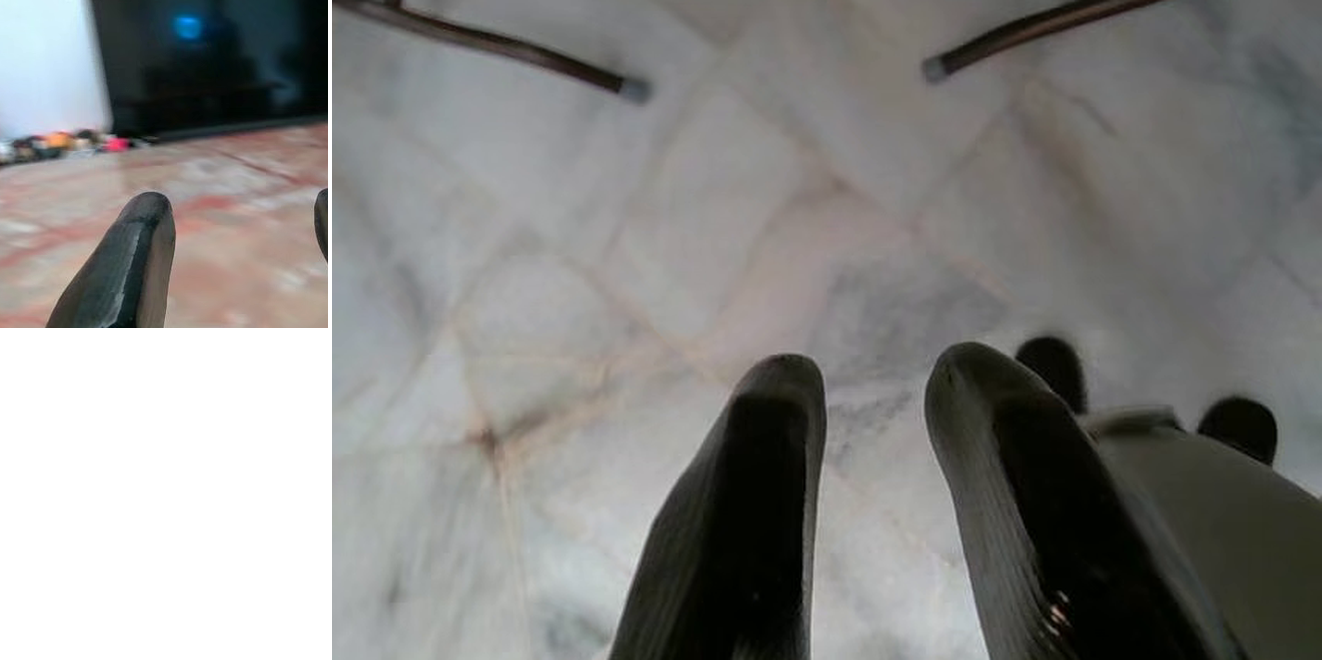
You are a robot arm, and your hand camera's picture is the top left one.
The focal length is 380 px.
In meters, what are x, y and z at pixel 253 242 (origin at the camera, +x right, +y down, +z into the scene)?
(0.089, 0.078, 0.363)

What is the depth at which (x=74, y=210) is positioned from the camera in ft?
1.759

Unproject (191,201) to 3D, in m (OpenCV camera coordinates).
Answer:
(0.037, 0.050, 0.495)

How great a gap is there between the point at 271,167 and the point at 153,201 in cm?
52.1

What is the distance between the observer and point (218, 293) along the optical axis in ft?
0.966

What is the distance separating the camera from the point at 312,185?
475 mm

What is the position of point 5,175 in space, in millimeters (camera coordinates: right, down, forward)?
(-348, 26, 868)

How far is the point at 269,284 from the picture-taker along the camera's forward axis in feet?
0.960

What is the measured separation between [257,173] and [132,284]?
524 mm

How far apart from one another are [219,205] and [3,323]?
0.263m

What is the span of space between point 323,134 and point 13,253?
2.110 ft

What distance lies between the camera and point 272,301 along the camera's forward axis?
0.272m

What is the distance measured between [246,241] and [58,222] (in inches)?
9.93

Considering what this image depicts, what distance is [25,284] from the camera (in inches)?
14.28

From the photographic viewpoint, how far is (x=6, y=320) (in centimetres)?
31.2

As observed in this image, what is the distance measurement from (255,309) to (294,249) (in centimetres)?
9.2

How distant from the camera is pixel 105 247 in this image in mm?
72

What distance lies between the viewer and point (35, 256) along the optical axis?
0.416 metres
